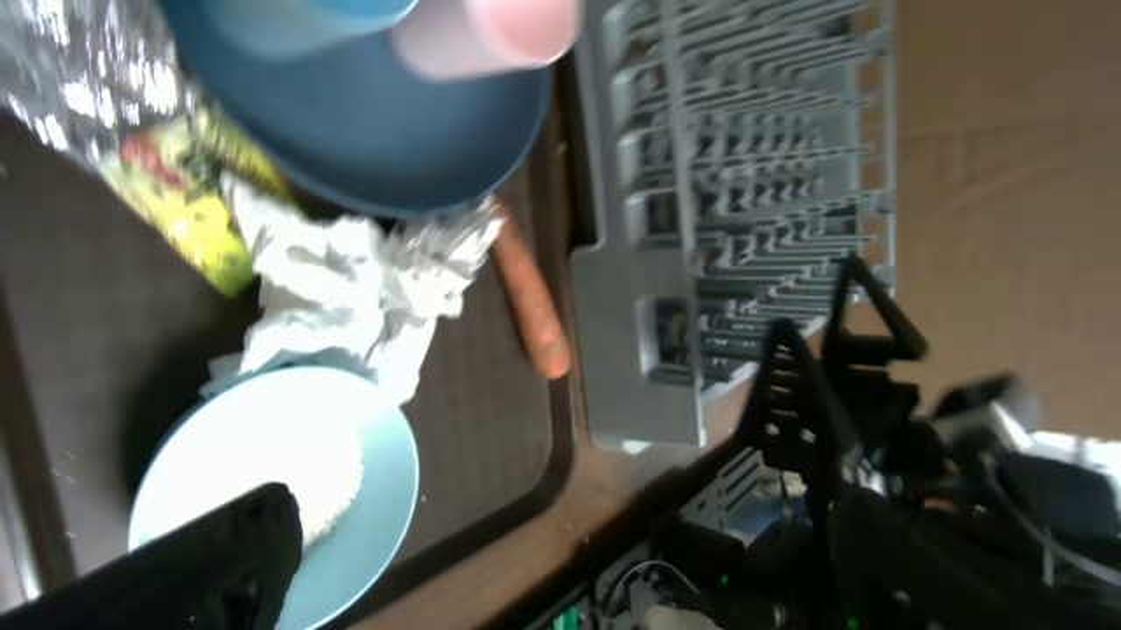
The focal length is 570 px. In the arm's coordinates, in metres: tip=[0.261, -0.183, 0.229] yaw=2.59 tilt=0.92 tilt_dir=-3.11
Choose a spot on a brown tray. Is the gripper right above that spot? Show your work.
Brown tray: pixel (118, 324)
Going straight down, the gripper lands at: (207, 395)
Error right in the image ≈ -0.023 m
Error up in the image ≈ 0.028 m
Image right, in the arm's axes = (cos(yaw), sin(yaw)) = (cos(2.59), sin(2.59)) = (-0.852, 0.524)
Image up, in the arm's axes = (-sin(yaw), cos(yaw)) = (-0.524, -0.852)
Move = error right × image right + error up × image up = -0.023 × (-0.852, 0.524) + 0.028 × (-0.524, -0.852) = (0.005, -0.036) m
Goal = tip + move = (0.261, -0.183) + (0.005, -0.036) = (0.266, -0.219) m
Distance to move = √(0.005² + (-0.036)²) = 0.036 m
Lined up (within 0.02 m)? 0.036 ≥ 0.02, so no
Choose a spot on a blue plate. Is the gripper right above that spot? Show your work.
Blue plate: pixel (398, 146)
Going straight down, the gripper lands at: (207, 395)
Error right in the image ≈ 0.102 m
Error up in the image ≈ 0.128 m
Image right, in the arm's axes = (cos(yaw), sin(yaw)) = (cos(2.59), sin(2.59)) = (-0.852, 0.524)
Image up, in the arm's axes = (-sin(yaw), cos(yaw)) = (-0.524, -0.852)
Move = error right × image right + error up × image up = 0.102 × (-0.852, 0.524) + 0.128 × (-0.524, -0.852) = (-0.154, -0.056) m
Goal = tip + move = (0.261, -0.183) + (-0.154, -0.056) = (0.107, -0.239) m
Distance to move = √((-0.154)² + (-0.056)²) = 0.164 m
Lined up (within 0.02 m)? 0.164 ≥ 0.02, so no
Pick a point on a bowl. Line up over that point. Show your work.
Bowl: pixel (293, 399)
Going straight down, the gripper lands at: (207, 395)
Error right in the image ≈ 0.044 m
Error up in the image ≈ -0.008 m
Image right, in the arm's axes = (cos(yaw), sin(yaw)) = (cos(2.59), sin(2.59)) = (-0.852, 0.524)
Image up, in the arm's axes = (-sin(yaw), cos(yaw)) = (-0.524, -0.852)
Move = error right × image right + error up × image up = 0.044 × (-0.852, 0.524) + (-0.008) × (-0.524, -0.852) = (-0.033, 0.030) m
Goal = tip + move = (0.261, -0.183) + (-0.033, 0.030) = (0.228, -0.153) m
Distance to move = √((-0.033)² + 0.030²) = 0.045 m
Lined up already (within 0.02 m)? 0.045 ≥ 0.02, so no
